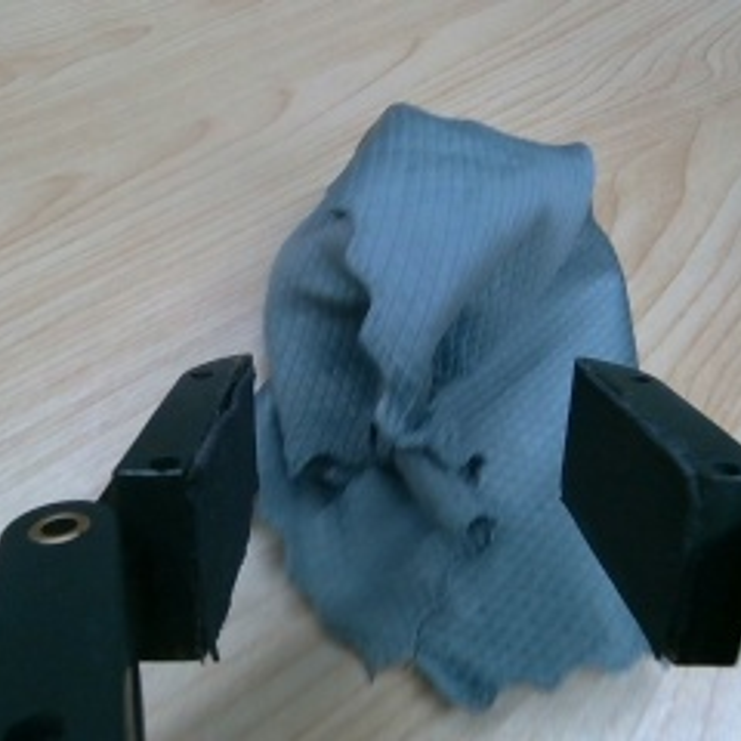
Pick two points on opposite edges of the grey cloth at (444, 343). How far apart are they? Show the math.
Real size ≈ 12.1 cm
Opposite edges: (437, 117), (456, 700)
Size in pixels = √((456 - 437)² + (700 - 117)²) = 583 px
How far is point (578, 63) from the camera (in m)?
0.268
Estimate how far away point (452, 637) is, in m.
0.140
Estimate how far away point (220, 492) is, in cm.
8.3
